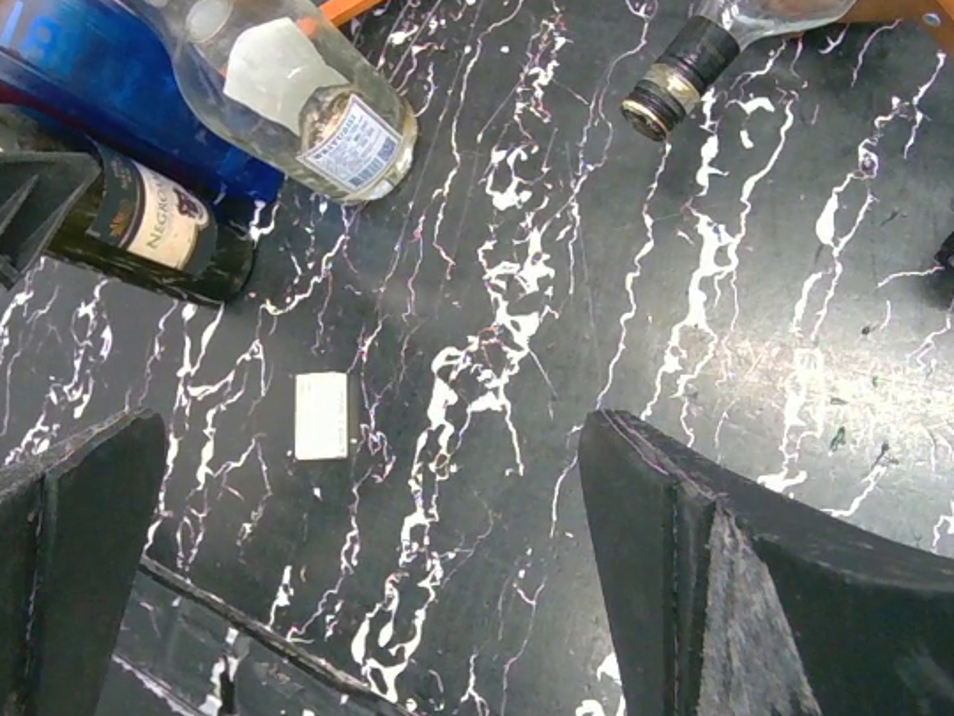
Which way, right or left, should the dark bottle at (x=143, y=234) be pushed, as seen from the camera, to bring it to the middle of the picture? -> Right.
Which edge of the image, left or right, is the gripper closer to than the wine bottle at (x=283, y=89) is? -> Right.
If the camera pans right, does the dark bottle at (x=143, y=234) leave the frame later or earlier than whatever is at the centre right now? -> Earlier.
